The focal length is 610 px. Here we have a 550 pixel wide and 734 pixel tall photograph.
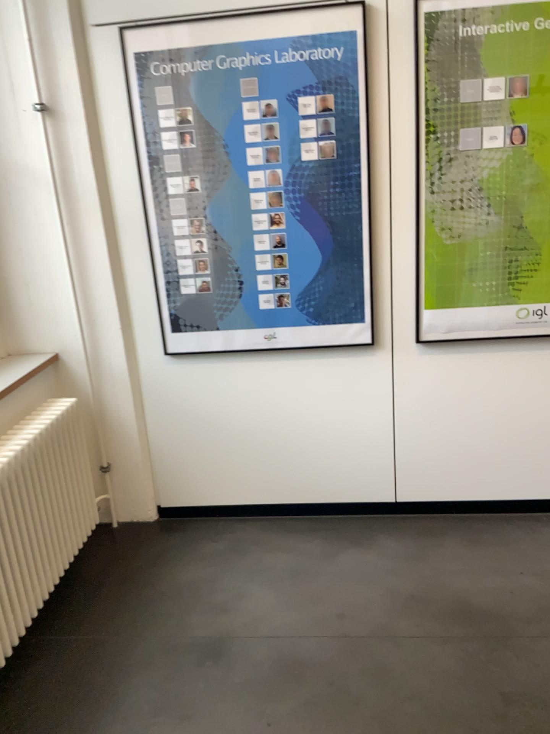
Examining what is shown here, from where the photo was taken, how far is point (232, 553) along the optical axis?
106 inches

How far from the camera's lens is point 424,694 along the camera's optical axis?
1.90 metres

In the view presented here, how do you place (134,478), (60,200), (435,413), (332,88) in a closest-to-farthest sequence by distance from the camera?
(332,88), (60,200), (435,413), (134,478)

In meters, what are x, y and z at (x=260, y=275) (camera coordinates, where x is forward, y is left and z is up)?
(2.55, 0.05, 0.35)

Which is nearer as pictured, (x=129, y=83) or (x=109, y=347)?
(x=129, y=83)

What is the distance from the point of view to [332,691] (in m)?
1.93

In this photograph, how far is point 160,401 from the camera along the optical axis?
2.80 metres

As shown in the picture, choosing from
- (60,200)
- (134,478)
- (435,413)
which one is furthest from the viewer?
(134,478)

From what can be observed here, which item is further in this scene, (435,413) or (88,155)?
(435,413)

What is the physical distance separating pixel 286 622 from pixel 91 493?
3.44 feet

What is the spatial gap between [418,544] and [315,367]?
0.88 m

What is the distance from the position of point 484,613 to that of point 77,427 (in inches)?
68.4

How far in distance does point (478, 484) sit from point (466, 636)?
0.82 meters

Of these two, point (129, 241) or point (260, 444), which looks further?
point (260, 444)

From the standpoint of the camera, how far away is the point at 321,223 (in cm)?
247

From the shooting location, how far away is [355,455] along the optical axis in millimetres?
2793

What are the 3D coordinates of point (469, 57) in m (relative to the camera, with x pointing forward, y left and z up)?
(2.24, -0.71, 1.10)

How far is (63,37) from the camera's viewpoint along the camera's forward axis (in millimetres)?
2328

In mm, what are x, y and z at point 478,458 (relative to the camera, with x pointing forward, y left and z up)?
(2746, -915, -446)

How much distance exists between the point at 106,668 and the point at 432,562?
4.31 ft

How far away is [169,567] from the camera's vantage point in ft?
8.55

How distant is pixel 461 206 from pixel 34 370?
72.2 inches

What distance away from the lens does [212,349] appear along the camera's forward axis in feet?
8.81
